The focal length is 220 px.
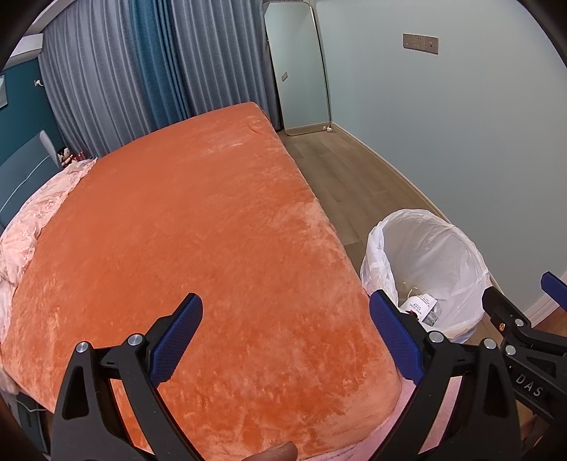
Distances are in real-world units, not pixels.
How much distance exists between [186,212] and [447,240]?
618 millimetres

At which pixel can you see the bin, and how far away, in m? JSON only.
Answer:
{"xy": [425, 262], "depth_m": 0.421}

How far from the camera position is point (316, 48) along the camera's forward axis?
1.531m

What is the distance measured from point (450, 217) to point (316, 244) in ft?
3.137

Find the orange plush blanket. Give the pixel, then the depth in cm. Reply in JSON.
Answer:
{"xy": [195, 231], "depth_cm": 46.9}

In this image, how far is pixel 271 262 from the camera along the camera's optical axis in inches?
14.97

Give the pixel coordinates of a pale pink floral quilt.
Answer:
[38, 212]

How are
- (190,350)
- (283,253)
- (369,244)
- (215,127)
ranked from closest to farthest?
(190,350)
(369,244)
(283,253)
(215,127)

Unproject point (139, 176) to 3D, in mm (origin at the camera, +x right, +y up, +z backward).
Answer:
(-617, 231, -765)

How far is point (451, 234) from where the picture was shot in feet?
1.142

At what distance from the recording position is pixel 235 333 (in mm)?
293

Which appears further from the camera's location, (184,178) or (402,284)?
(184,178)

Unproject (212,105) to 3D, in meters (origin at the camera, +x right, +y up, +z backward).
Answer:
(-0.656, 1.147, -1.694)

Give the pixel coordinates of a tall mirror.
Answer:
(301,71)

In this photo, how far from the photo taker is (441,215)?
958mm

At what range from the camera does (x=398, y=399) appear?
199 mm

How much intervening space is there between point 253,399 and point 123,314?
30.6 centimetres

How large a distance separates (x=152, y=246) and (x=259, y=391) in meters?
0.399

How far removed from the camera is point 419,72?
72.9cm

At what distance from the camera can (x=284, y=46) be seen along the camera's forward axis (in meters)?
1.477

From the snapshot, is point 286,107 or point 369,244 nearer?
point 369,244

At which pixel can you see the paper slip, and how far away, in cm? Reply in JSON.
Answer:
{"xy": [421, 304], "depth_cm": 41.4}
